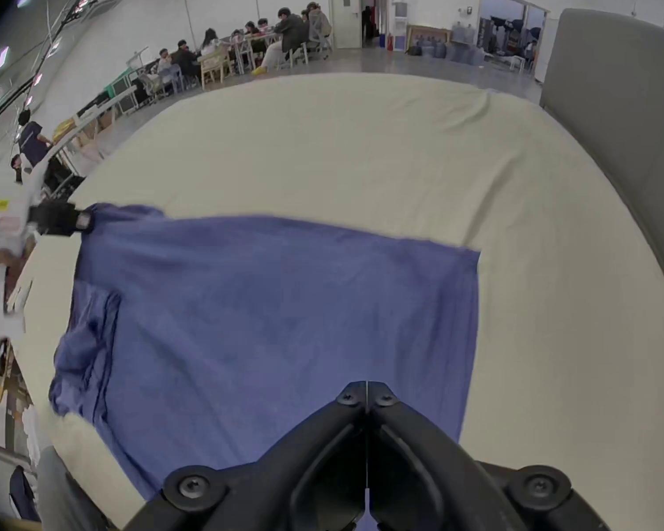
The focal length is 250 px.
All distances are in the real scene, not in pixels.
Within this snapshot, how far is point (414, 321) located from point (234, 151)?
51.8cm

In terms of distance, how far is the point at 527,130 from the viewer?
48.5cm

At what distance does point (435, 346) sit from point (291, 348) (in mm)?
140

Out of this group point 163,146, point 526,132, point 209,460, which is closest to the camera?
point 209,460

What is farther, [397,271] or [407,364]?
[397,271]

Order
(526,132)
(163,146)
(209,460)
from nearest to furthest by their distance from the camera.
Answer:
(209,460), (526,132), (163,146)

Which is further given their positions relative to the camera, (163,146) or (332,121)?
(163,146)

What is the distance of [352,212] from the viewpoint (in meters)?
0.34

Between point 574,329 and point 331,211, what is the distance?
0.35 metres

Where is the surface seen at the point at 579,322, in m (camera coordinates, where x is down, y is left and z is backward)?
(0.067, -0.294, -0.194)

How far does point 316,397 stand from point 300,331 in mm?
67

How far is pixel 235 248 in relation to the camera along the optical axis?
327 millimetres

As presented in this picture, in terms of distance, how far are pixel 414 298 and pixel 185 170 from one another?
0.56 metres

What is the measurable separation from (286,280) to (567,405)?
0.34 m

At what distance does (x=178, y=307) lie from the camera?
0.931 ft

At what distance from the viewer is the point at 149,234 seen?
37.2 cm

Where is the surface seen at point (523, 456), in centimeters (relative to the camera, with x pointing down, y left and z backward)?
(17.7, -16.8, -13.5)

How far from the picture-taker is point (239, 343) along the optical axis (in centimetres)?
24.7

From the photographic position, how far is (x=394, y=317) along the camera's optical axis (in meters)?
0.24

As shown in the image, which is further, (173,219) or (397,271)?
(173,219)

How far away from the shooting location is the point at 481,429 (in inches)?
6.42

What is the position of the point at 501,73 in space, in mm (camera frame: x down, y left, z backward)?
(-4211, -3429, -3453)

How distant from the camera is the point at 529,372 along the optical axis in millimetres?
181
